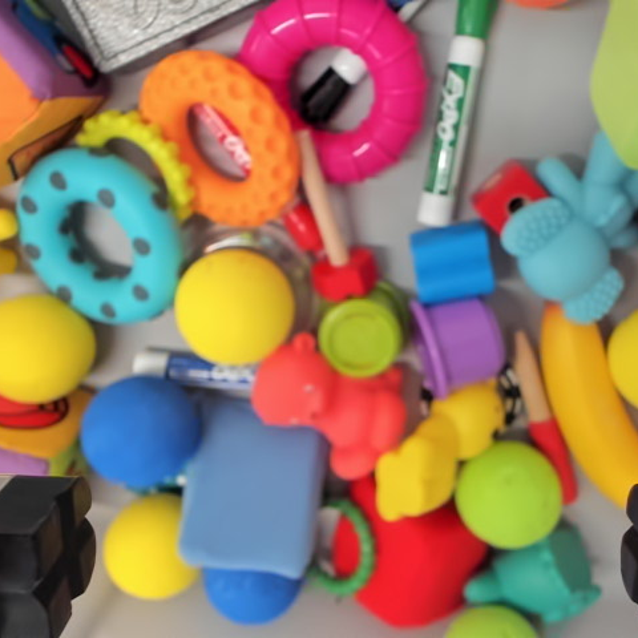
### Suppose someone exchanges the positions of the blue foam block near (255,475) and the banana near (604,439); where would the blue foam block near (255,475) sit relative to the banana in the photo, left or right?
right

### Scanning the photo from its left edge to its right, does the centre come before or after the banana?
before

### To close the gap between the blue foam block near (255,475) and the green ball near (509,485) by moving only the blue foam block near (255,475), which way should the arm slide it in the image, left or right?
right

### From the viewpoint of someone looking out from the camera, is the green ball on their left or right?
right

